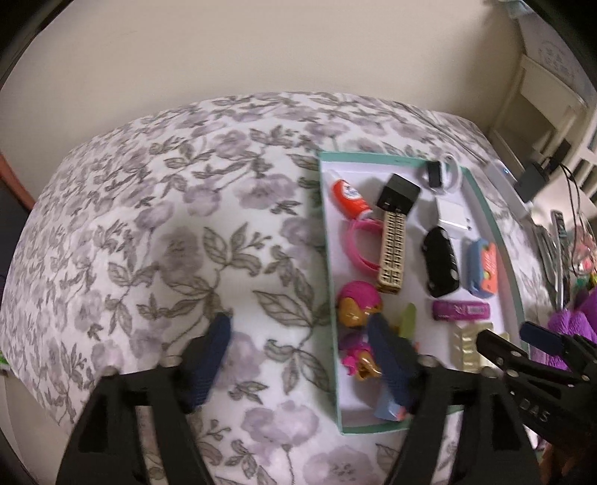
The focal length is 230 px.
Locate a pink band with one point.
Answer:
(360,244)

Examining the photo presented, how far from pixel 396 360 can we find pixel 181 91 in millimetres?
614

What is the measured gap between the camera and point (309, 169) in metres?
0.284

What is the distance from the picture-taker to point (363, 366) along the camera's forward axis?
155 mm

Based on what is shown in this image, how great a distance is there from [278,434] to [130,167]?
0.460 meters

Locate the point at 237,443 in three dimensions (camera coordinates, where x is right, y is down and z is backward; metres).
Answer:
(-0.054, 0.166, -0.149)

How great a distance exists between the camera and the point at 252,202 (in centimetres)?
26.1

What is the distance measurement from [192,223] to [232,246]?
0.212 ft

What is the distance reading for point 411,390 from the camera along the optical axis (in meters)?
0.065

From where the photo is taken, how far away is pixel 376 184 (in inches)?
10.54

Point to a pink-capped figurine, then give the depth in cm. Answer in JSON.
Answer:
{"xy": [359, 300], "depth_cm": 16.8}

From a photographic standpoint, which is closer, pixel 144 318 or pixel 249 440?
pixel 249 440

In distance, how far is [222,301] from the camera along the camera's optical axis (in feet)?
0.688

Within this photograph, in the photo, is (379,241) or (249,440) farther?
(379,241)

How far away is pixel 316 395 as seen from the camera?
0.171 meters

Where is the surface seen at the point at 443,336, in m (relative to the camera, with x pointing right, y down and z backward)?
(0.144, 0.079, -0.184)

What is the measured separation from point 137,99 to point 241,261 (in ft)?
1.850

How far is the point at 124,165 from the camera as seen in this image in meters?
0.321

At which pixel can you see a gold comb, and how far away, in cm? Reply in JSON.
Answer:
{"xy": [392, 254], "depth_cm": 18.6}
